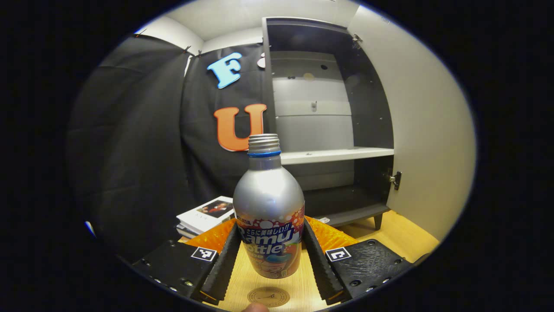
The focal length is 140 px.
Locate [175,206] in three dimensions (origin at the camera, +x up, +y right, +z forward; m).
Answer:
(-0.337, -0.600, 0.629)

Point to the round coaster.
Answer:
(268, 297)

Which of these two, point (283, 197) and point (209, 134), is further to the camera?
point (209, 134)

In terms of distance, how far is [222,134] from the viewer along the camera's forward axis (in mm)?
723

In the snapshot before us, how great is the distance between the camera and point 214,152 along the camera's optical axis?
724mm

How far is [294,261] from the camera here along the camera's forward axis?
0.358 feet

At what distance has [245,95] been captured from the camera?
0.727 m

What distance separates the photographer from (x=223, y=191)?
0.743 m

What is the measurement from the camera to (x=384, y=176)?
329 mm

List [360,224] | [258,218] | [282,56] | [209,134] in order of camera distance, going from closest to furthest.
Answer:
[258,218] < [360,224] < [282,56] < [209,134]

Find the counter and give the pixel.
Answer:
(402, 234)

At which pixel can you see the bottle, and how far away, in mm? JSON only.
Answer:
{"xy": [268, 208], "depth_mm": 90}

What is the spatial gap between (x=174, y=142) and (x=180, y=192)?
34.2cm

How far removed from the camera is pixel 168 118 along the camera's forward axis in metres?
0.612

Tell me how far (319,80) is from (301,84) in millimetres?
99

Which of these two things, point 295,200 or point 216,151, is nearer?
point 295,200

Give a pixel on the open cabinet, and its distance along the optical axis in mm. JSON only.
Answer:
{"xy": [329, 129], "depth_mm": 539}

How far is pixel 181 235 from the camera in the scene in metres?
0.332

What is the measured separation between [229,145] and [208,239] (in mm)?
681

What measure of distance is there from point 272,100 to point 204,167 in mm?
638

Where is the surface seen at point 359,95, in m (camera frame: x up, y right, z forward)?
(0.286, 0.340, 0.431)
